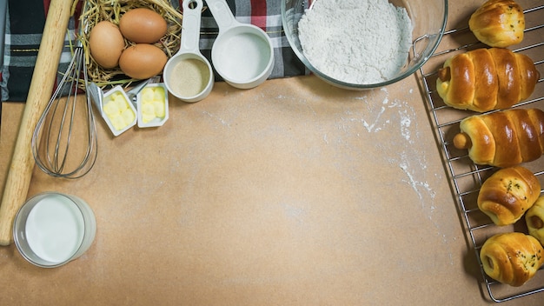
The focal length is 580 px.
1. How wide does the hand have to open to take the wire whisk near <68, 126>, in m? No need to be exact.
0.07
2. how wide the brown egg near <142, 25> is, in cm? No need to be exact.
4
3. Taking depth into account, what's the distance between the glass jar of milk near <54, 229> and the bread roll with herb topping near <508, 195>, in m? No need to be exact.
0.52
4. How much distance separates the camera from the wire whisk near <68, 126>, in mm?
728
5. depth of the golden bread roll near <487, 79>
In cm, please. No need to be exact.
67
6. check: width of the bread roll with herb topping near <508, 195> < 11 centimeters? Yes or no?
yes
